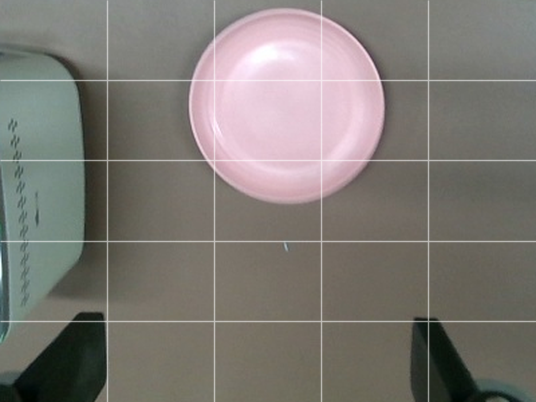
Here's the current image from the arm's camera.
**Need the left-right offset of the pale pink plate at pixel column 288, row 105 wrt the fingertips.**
6 mm to the right, approximately.

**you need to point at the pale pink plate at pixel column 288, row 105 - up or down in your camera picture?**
I'd say up.

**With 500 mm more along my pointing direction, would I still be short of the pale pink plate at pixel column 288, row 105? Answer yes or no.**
No

